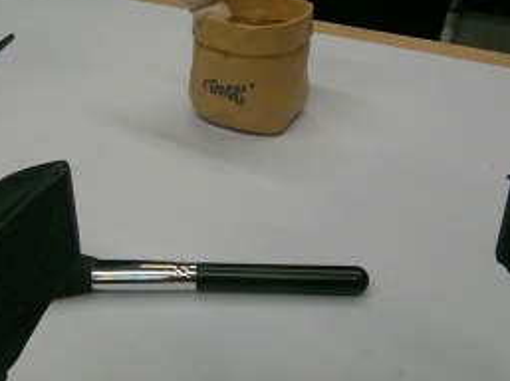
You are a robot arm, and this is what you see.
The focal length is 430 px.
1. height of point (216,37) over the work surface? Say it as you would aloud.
three inches
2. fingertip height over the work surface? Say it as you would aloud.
three inches
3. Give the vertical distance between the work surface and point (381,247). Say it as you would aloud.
zero inches
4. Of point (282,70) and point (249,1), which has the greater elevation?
point (249,1)
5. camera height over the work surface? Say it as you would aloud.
six inches
